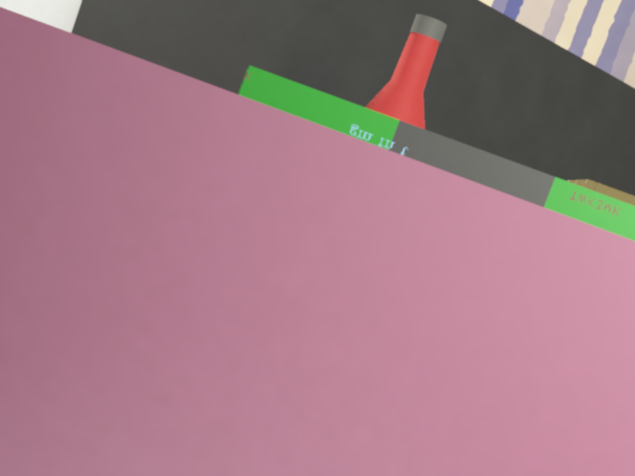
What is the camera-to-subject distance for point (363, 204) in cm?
26.1

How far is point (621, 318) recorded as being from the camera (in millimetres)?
254

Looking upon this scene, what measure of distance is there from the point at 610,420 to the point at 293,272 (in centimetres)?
9.8

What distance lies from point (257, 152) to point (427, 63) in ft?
1.982

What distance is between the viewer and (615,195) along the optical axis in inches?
27.91

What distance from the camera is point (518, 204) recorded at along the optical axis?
0.255 meters

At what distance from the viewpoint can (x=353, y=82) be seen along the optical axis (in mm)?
1140

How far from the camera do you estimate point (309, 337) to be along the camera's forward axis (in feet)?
0.871

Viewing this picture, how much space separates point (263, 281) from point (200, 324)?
23 mm

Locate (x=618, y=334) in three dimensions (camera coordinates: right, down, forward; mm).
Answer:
(83, 27, 254)

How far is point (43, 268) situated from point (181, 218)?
0.045 m

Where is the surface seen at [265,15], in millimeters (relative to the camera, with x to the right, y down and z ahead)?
(-59, -254, 1044)

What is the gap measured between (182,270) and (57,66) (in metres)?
0.071

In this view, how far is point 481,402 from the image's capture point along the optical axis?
26.0cm

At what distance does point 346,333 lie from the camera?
0.866 feet

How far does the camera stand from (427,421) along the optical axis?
26.3cm

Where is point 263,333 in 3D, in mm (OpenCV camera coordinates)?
(-16, 28, 267)
